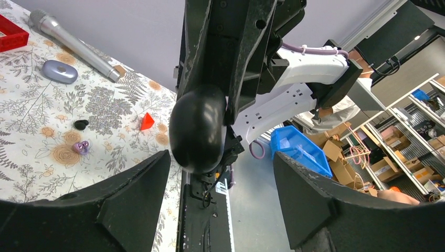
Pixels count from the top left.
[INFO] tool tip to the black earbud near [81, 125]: 41.3 cm
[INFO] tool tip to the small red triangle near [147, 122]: 44.9 cm
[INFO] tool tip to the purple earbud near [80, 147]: 37.3 cm
